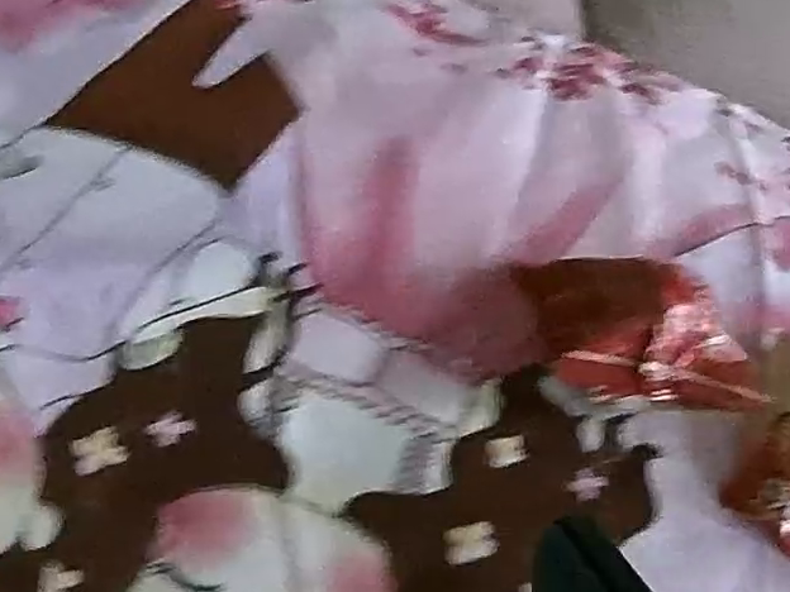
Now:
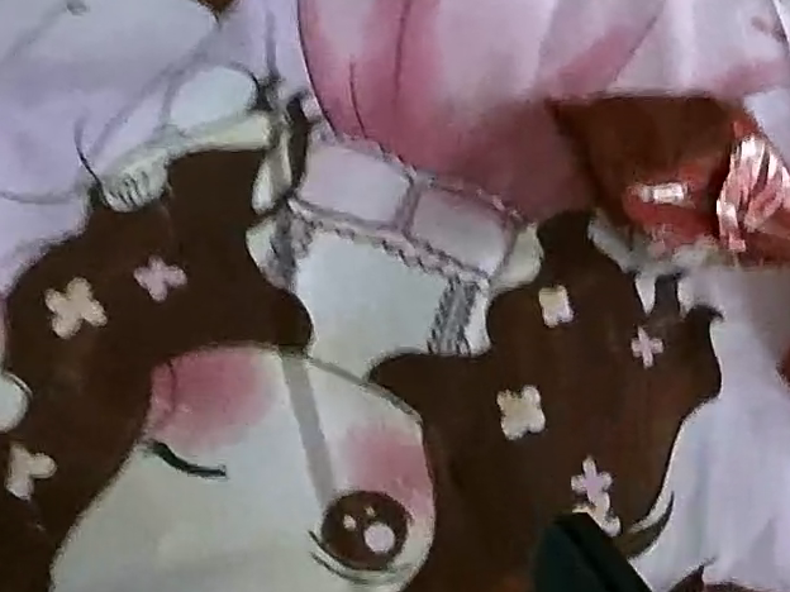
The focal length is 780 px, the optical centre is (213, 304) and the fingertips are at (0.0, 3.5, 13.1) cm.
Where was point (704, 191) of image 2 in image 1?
[633, 352]
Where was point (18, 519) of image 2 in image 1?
out of view
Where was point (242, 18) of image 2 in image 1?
[246, 195]
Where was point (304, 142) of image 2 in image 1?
[295, 311]
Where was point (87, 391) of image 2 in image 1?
[108, 520]
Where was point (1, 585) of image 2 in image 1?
out of view
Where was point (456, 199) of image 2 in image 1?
[424, 359]
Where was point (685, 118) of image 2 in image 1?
[626, 284]
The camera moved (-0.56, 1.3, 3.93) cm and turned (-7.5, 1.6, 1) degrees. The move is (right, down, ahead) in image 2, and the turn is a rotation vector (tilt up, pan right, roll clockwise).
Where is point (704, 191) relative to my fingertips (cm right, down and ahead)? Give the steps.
In image 1: (633, 352)
Lens distortion: too large to triangulate
Estimated depth ~ 15.9 cm
Right of the camera ~ 11.8 cm
Down from the camera ~ -2.7 cm
From the fingertips = (right, down, depth) - fingertips = (11.8, -2.7, 15.9) - (0.0, 3.5, 13.1) = (11.8, -6.2, 2.8) cm
Between the fingers? no
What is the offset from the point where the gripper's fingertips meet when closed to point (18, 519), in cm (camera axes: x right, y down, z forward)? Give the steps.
In image 1: out of view, so can't triangulate
Estimated depth ~ 16.1 cm
Right of the camera ~ -4.2 cm
Down from the camera ~ 4.7 cm
From the fingertips = (right, down, depth) - fingertips = (-4.2, 4.7, 16.1) - (0.0, 3.5, 13.1) = (-4.2, 1.2, 3.0) cm
Between the fingers? no
